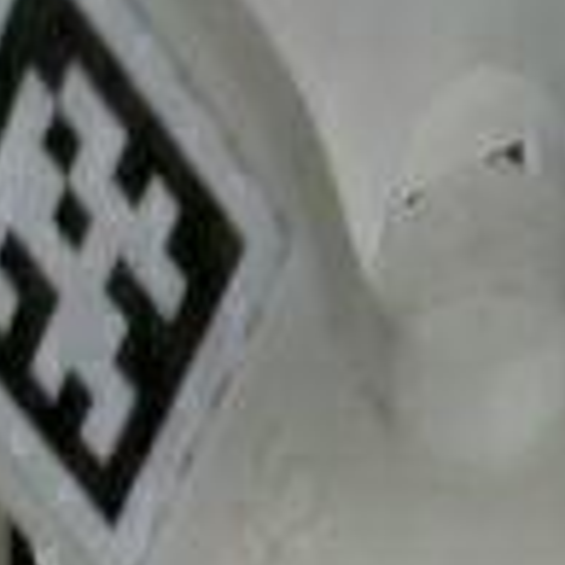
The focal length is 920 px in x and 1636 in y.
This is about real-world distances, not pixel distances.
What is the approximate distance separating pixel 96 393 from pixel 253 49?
0.80 inches

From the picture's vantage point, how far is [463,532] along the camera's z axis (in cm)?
7.4

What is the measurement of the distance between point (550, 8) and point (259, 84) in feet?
0.382

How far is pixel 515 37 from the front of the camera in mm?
179

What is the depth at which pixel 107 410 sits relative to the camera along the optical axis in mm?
78

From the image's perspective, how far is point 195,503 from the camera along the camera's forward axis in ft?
0.257

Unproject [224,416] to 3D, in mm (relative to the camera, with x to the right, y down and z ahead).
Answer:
(-5, 6, 76)

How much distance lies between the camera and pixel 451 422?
7.8 cm

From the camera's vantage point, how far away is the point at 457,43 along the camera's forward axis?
7.14 inches

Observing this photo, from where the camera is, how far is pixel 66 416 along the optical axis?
0.079 m

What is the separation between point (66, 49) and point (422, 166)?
118 millimetres

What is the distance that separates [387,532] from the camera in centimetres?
7.5

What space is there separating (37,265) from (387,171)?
4.62 inches

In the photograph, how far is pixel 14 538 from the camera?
22.7cm

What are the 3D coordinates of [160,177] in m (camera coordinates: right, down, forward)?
(-0.009, -0.004, 0.074)

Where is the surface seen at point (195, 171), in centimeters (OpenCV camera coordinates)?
(-0.7, -0.5, 7.3)
